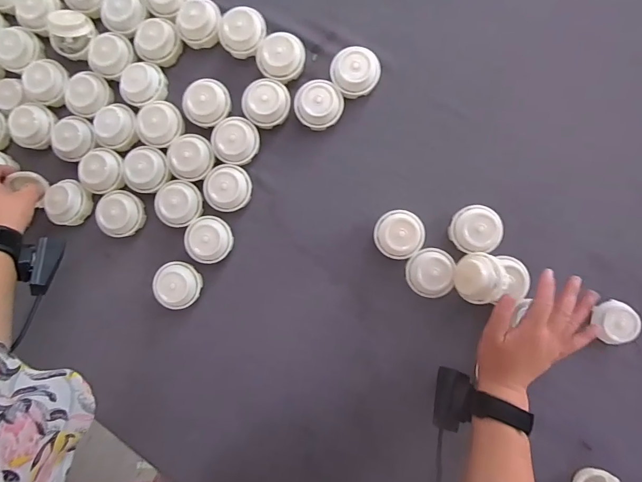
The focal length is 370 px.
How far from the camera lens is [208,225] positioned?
1.638ft

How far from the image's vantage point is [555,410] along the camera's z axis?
20.69 inches

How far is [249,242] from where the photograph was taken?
519 mm

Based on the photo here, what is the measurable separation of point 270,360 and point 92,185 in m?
0.371

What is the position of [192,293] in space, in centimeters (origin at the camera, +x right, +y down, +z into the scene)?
(-17.9, 7.3, 50.4)

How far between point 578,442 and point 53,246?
0.753 m

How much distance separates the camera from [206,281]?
1.717 ft

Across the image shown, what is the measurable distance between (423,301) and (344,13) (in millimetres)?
417

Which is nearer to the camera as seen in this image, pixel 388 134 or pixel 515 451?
pixel 515 451

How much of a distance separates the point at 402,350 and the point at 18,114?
67.6cm

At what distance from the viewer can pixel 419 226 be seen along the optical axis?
0.499 meters

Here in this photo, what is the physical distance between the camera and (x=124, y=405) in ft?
1.649

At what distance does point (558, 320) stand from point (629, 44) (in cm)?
39.8

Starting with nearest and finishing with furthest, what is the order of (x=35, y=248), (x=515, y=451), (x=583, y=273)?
(x=515, y=451) → (x=35, y=248) → (x=583, y=273)

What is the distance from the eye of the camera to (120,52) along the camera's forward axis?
0.530m

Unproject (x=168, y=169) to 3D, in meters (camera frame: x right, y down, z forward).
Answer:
(-0.220, -0.103, 0.522)

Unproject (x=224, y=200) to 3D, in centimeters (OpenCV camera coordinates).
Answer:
(-13.2, -5.5, 49.8)

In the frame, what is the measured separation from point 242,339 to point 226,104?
34.6 cm

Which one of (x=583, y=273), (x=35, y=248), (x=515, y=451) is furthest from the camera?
(x=583, y=273)

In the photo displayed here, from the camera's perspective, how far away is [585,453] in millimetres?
513

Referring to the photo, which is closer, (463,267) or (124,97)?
(463,267)

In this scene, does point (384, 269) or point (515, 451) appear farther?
point (384, 269)

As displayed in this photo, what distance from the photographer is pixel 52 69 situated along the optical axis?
545 mm
